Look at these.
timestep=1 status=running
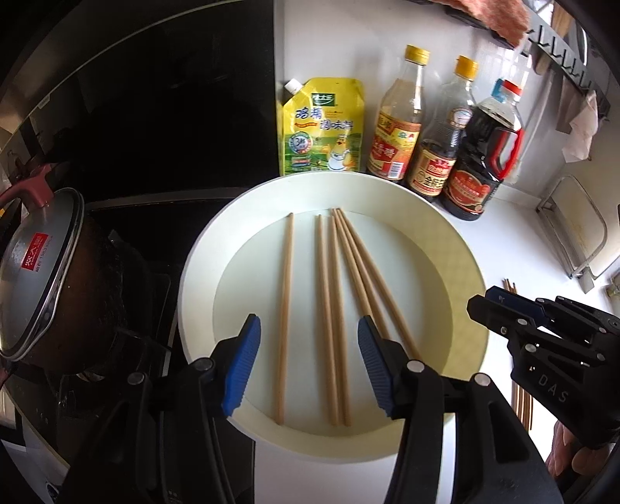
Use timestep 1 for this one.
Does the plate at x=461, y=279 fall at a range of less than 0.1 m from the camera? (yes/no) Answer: no
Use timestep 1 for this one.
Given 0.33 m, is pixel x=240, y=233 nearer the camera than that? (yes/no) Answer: yes
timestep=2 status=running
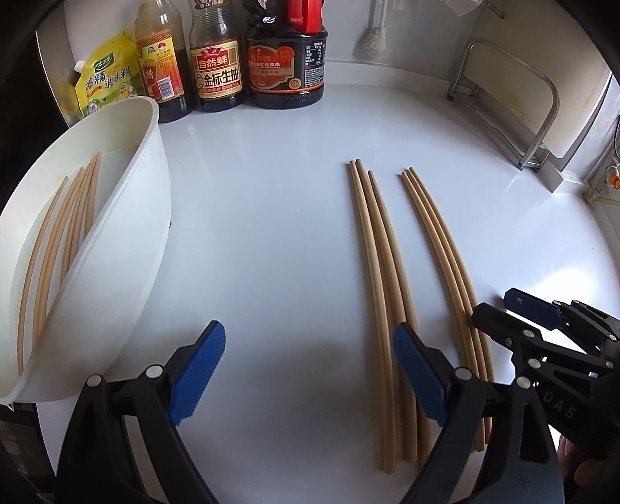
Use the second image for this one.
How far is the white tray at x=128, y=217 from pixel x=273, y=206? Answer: The segment joining the white tray at x=128, y=217 and pixel x=273, y=206 has a length of 0.108 m.
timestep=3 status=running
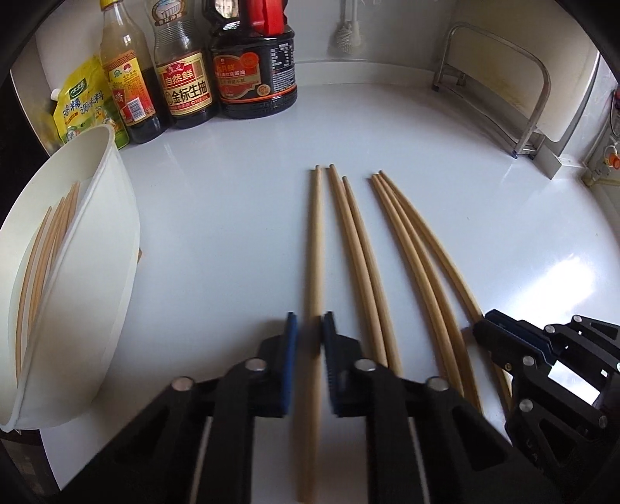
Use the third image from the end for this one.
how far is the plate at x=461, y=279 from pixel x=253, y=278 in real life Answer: The straight-line distance between pixel x=253, y=278 and the plate at x=461, y=279 is 0.231 m.
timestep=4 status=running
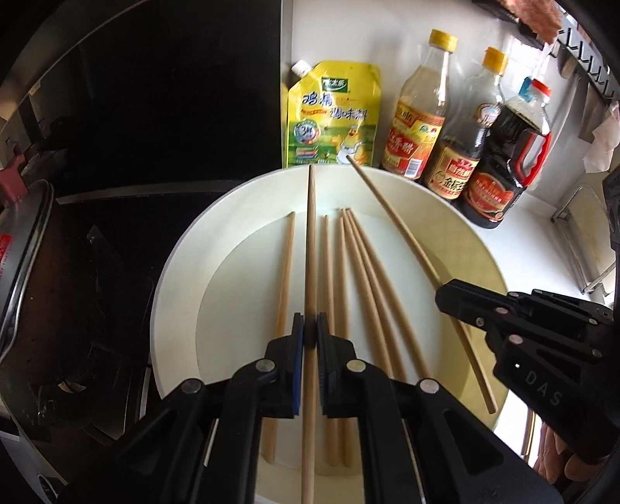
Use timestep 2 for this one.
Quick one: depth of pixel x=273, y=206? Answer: The range from the camera to pixel x=273, y=206 is 0.175 m.
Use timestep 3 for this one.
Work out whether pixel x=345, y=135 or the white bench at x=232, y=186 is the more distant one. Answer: Measured from the camera, the farther of pixel x=345, y=135 and the white bench at x=232, y=186 is pixel x=345, y=135.
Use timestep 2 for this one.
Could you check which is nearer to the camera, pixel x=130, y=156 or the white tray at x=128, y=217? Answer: Between pixel x=130, y=156 and the white tray at x=128, y=217, the lens is nearest to the white tray at x=128, y=217.
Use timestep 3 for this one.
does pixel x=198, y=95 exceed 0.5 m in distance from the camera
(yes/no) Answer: no
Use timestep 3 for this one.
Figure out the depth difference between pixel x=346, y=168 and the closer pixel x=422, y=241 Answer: Compared with pixel x=422, y=241, pixel x=346, y=168 is farther from the lens by 0.037 m.
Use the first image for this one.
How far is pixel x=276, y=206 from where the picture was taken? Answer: Judging by eye, pixel x=276, y=206 is 0.278 m from the camera.
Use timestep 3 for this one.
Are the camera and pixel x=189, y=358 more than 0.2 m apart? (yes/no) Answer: no
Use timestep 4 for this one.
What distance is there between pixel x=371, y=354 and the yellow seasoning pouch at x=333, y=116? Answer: The straight-line distance between pixel x=371, y=354 and the yellow seasoning pouch at x=333, y=116 is 0.291 m.
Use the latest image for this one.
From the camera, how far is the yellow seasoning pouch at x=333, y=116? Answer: The range from the camera to the yellow seasoning pouch at x=333, y=116 is 0.280 m.
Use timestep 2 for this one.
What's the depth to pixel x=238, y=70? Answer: Along the camera's viewing axis, pixel x=238, y=70 is 0.215 m out.
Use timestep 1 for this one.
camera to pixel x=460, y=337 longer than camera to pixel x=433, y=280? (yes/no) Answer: no
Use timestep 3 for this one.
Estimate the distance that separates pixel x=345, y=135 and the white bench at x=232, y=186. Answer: Between pixel x=345, y=135 and the white bench at x=232, y=186, the distance is 0.127 m.
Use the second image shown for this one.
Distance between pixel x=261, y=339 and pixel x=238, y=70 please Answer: The vector from pixel x=261, y=339 to pixel x=238, y=70 has a length of 0.298 m.
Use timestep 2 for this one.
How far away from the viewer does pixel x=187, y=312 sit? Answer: The image puts pixel x=187, y=312 at a depth of 0.133 m.
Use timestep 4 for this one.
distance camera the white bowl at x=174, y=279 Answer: From where the picture was taken, the white bowl at x=174, y=279 is about 0.158 m away.
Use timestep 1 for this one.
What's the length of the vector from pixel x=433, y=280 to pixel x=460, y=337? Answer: The straight-line distance between pixel x=433, y=280 and pixel x=460, y=337 is 0.080 m.
